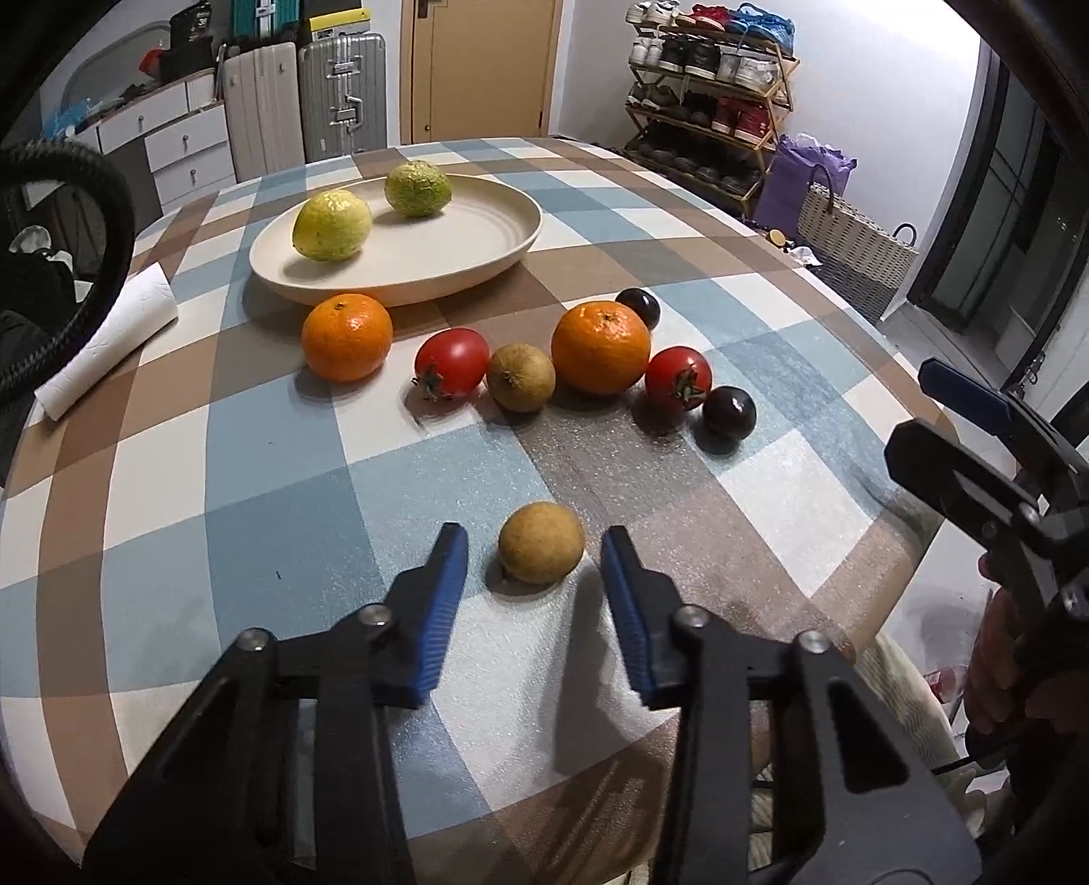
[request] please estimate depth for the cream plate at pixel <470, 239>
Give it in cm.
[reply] 27.1 centimetres or so.
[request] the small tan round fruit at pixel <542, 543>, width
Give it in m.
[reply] roughly 0.025 metres
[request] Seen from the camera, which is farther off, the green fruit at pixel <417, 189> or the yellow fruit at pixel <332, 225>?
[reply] The green fruit, I'd say.
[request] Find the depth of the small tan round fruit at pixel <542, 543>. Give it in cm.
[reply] Roughly 11.6 centimetres.
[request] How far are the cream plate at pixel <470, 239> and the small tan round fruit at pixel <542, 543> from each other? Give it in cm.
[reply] 23.1 centimetres
